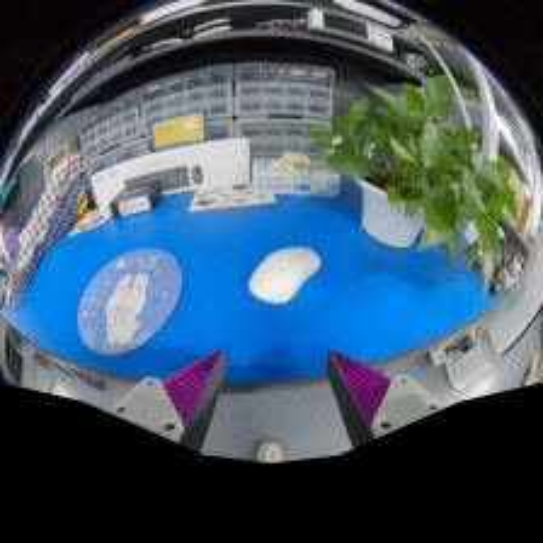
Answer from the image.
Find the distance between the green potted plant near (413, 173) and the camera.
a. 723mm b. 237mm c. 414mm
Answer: b
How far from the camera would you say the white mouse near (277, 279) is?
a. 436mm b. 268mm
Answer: b
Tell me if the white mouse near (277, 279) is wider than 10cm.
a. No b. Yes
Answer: a
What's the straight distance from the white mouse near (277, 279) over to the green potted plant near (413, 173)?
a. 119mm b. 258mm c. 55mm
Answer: b
